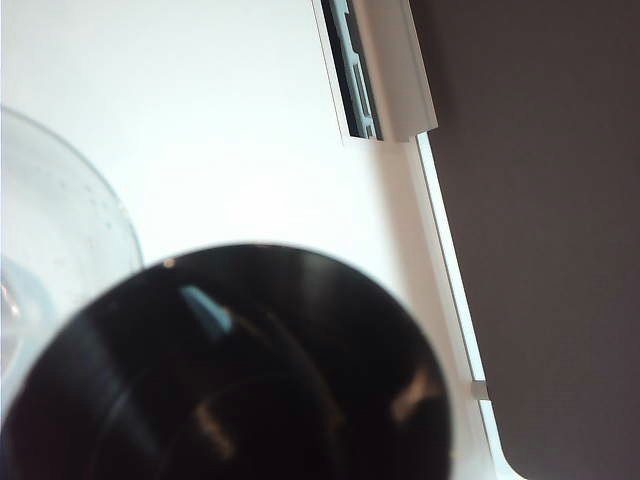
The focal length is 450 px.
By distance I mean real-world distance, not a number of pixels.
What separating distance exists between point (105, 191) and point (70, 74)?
0.078 m

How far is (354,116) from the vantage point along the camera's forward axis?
0.502 meters

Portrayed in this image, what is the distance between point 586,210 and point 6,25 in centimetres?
48.0

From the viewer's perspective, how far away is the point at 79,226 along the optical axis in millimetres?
273

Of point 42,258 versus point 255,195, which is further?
point 255,195

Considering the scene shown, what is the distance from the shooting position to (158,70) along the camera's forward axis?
33.7 cm

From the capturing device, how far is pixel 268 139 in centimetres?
40.2

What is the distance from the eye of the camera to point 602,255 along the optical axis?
1.411ft

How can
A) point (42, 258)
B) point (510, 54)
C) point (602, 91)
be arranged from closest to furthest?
point (42, 258) → point (602, 91) → point (510, 54)

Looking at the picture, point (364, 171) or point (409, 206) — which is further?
point (409, 206)

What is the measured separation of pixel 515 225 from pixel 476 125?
11.9 cm

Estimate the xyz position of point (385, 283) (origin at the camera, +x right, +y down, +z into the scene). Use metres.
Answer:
(0.063, 0.047, 0.479)

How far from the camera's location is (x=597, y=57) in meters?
0.418

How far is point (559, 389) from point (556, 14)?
37.3 centimetres

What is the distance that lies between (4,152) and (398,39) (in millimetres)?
430

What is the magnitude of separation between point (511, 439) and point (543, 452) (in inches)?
1.43

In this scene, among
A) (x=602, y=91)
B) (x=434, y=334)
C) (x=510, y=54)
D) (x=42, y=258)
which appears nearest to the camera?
(x=42, y=258)

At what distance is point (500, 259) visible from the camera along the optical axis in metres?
0.504

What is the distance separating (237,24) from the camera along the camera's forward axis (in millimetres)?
405

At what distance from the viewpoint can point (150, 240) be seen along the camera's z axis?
304mm

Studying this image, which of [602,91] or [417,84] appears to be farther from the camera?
[417,84]

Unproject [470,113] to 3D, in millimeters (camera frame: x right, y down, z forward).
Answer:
(162, -140, 510)

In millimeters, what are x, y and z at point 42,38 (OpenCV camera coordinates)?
(-175, -124, 281)
